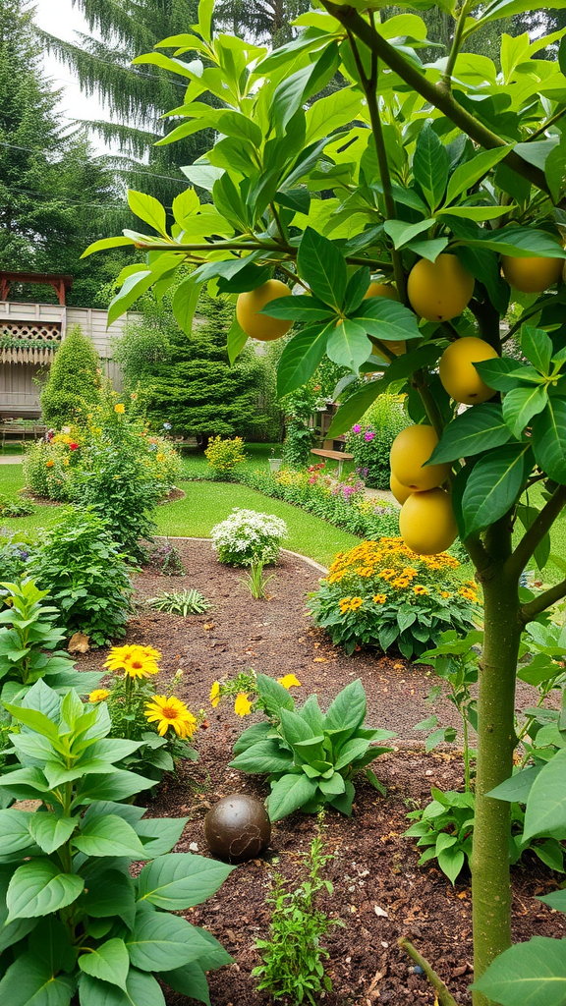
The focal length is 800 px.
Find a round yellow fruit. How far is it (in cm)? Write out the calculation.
Location: (428, 522)
Edge pixels: (427, 554), (429, 489)
Size in pixels = sqrt((429 - 427)^2 + (554 - 489)^2) = 65 px
True size ≈ 9.1 cm
Distance = focal length * true size / size in pixels = 800 * 9.1 / 65 = 112.0 cm
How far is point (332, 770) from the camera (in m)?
2.22
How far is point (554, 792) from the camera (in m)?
0.92
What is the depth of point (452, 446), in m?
1.03
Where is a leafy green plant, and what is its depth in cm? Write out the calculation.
Location: (311, 749)
Edge pixels: (230, 762), (393, 735)
Size in pixels = sqrt((393 - 230)^2 + (762 - 735)^2) = 165 px
True size ≈ 47.8 cm
Distance = focal length * true size / size in pixels = 800 * 47.8 / 165 = 231.8 cm
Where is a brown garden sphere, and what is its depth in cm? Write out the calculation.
Location: (237, 828)
Edge pixels: (226, 862), (248, 796)
Size in pixels = sqrt((248 - 226)^2 + (862 - 796)^2) = 70 px
True size ≈ 17.8 cm
Distance = focal length * true size / size in pixels = 800 * 17.8 / 70 = 203.4 cm
